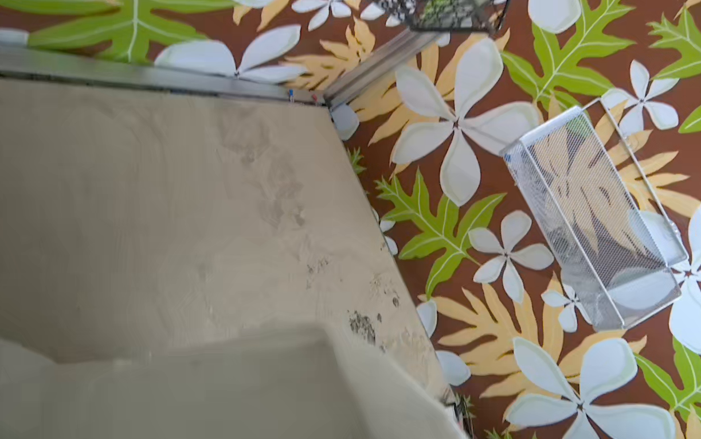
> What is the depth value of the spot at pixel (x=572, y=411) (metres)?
Roughly 0.623 m from the viewpoint.
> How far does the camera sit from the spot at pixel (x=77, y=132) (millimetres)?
365 mm or so.
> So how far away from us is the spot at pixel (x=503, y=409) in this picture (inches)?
Its depth is about 27.4 in.
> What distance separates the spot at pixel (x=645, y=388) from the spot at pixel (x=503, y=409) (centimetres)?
It comes to 24.6 cm.
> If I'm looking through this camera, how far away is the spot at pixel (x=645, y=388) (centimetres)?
It's 55.1 cm away.
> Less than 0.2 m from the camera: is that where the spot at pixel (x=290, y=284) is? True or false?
false
